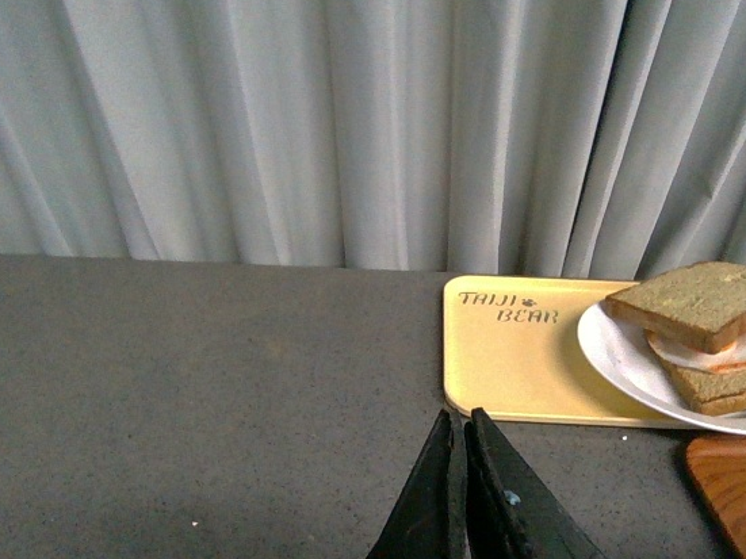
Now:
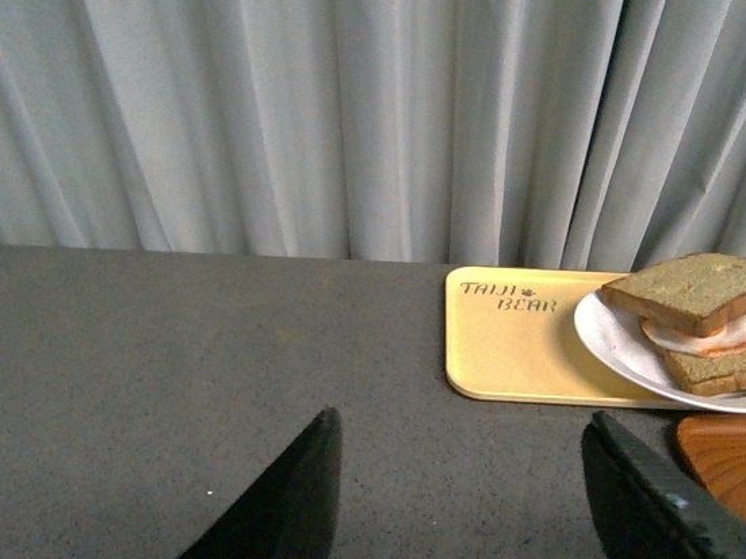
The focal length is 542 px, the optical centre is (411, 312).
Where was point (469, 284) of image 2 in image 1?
[467, 294]
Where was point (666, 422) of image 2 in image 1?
[675, 443]
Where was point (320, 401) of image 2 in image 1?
[312, 421]
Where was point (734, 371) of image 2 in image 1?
[745, 389]
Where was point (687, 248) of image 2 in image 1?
[693, 255]
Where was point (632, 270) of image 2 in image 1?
[637, 278]
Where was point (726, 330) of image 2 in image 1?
[736, 345]
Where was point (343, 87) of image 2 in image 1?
[335, 90]
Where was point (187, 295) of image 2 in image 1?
[175, 306]
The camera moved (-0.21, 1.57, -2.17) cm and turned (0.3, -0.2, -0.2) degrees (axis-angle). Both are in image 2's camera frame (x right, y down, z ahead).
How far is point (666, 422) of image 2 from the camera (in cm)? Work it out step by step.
In image 1: (675, 443)
Lens distortion: small
Without the rotation = (675, 443) rotated by (-0.3, 0.2, 0.2) degrees = (677, 447)
Parallax in y = 447 - 422 = 25 px
Pixels from centre = 447 - 312 = 135 px
Depth = (focal length × move down - pixels from centre × move ahead) / parallax = (542 × 1.57 - 135 × (-2.17)) / 25 = (850.94 - (-292.95)) / 25 = 1143.89 / 25 = 45.8 cm
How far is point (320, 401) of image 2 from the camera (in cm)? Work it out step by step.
In image 1: (312, 421)
Lens distortion: small
Without the rotation = (312, 421) rotated by (-0.3, 0.2, 0.2) degrees = (313, 424)
Parallax in y = 424 - 401 = 23 px
Pixels from centre = 424 - 312 = 112 px
Depth = (focal length × move down - pixels from centre × move ahead) / parallax = (542 × 1.57 - 112 × (-2.17)) / 23 = (850.94 - (-243.04)) / 23 = 1093.98 / 23 = 47.6 cm
